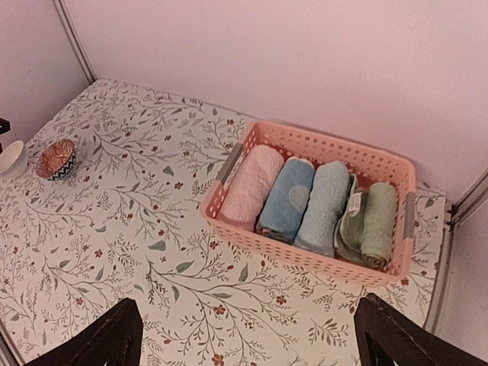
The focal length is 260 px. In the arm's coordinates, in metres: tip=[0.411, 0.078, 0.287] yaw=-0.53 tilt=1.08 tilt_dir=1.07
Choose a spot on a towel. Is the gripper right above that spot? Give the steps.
Towel: pixel (280, 219)
Going straight down, the gripper lands at: (261, 338)
Error right in the picture ≈ 0.035 m
Error up in the picture ≈ 0.161 m
Picture right, in the arm's axes = (cos(yaw), sin(yaw)) = (cos(-0.53), sin(-0.53)) = (0.863, -0.506)
Picture up, in the arm's axes = (-sin(yaw), cos(yaw)) = (0.506, 0.863)
Move = error right * picture right + error up * picture up = 0.035 * (0.863, -0.506) + 0.161 * (0.506, 0.863) = (0.112, 0.121) m
Target = tip + move = (0.411, 0.078) + (0.112, 0.121) = (0.523, 0.199) m
Distance to move = sqrt(0.112^2 + 0.121^2) = 0.165 m
Lined up (within 0.02 m)? 0.165 >= 0.02, so no
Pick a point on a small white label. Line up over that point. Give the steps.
Small white label: pixel (354, 201)
Going straight down, the gripper lands at: (261, 338)
Error right in the picture ≈ 0.143 m
Error up in the picture ≈ 0.169 m
Picture right, in the arm's axes = (cos(yaw), sin(yaw)) = (cos(-0.53), sin(-0.53)) = (0.863, -0.506)
Picture up, in the arm's axes = (-sin(yaw), cos(yaw)) = (0.506, 0.863)
Move = error right * picture right + error up * picture up = 0.143 * (0.863, -0.506) + 0.169 * (0.506, 0.863) = (0.209, 0.073) m
Target = tip + move = (0.411, 0.078) + (0.209, 0.073) = (0.620, 0.151) m
Distance to move = sqrt(0.209^2 + 0.073^2) = 0.221 m
Lined up to begin with (within 0.02 m)? 0.221 >= 0.02, so no
